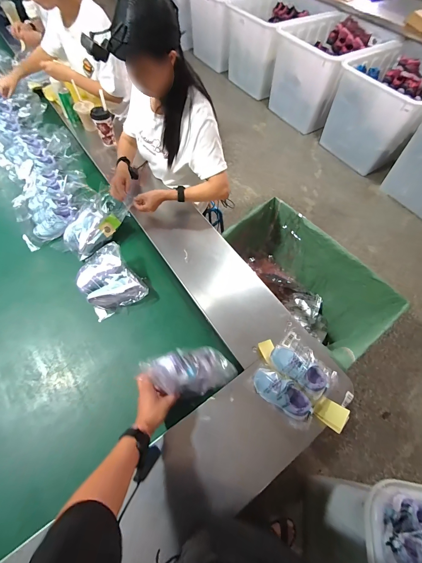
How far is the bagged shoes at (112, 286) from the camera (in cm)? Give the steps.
Edge pixels: (102, 247), (137, 303)
Physical span across the view ≈ 22.8 cm
Span in the image = √((137 − 102)² + (303 − 247)²) = 66 px
Focal length ≈ 250 px
Depth = focal length × physical span ÷ span in the image = 250 × 22.8 ÷ 66 = 86.4 cm
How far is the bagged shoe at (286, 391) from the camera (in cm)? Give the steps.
Edge pixels: (254, 373), (312, 412)
Physical span across the view ≈ 19.3 cm
Span in the image = √((312 − 254)² + (412 − 373)²) = 70 px
Depth = focal length × physical span ÷ span in the image = 250 × 19.3 ÷ 70 = 68.9 cm
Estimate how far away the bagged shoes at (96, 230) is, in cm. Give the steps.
Edge pixels: (123, 202), (80, 260)
Physical span across the view ≈ 28.5 cm
Span in the image = √((123 − 80)² + (260 − 202)²) = 72 px
Depth = focal length × physical span ÷ span in the image = 250 × 28.5 ÷ 72 = 99.0 cm
